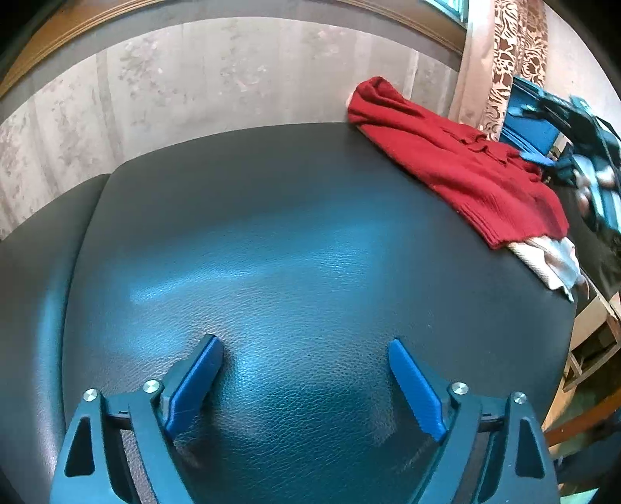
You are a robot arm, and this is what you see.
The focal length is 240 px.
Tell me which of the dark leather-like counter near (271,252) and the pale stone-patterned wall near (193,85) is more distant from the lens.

the pale stone-patterned wall

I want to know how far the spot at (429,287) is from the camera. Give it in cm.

15.8 cm

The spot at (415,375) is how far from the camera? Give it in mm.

83 mm

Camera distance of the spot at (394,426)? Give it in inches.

3.8 in

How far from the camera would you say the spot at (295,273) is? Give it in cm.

16.1 cm

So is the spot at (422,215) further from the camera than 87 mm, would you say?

yes

